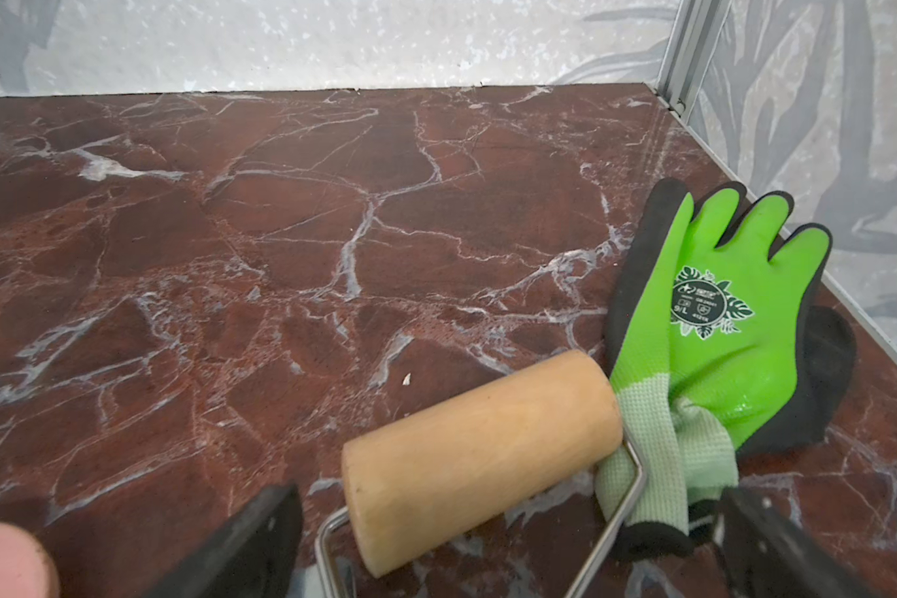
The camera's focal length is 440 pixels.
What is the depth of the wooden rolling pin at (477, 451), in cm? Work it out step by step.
Physical span ~ 9.4 cm
Opposite edges: (349, 516), (609, 386)
Apparent span = sqrt((609 - 349)**2 + (516 - 386)**2) = 291 px
Depth = focal length * physical span / apparent span = 440 * 9.4 / 291 = 14.2 cm
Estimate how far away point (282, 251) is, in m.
0.249
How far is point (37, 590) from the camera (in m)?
0.129
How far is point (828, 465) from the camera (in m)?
0.187
